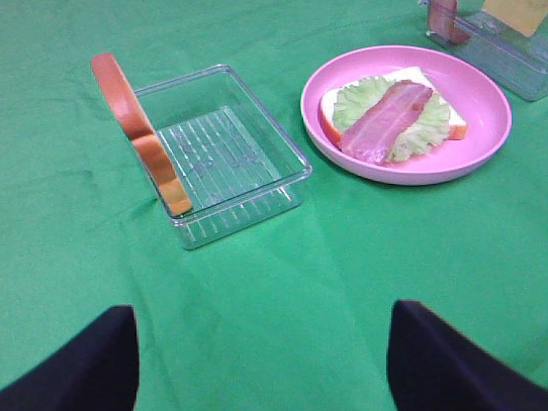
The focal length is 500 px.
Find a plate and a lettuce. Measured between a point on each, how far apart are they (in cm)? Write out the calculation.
Plate: pixel (470, 92), depth ≈ 54.9 cm
Lettuce: pixel (430, 130), depth ≈ 49.4 cm
Gap across the image ≈ 8.0 cm
Depth gap = 54.9 − 49.4 = 5.5 cm
Distance = √(gap across the image² + depth gap²) = √(8.0² + 5.5²) = 9.7 cm
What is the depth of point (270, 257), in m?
0.436
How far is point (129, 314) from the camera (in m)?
0.113
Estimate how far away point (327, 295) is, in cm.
40.8
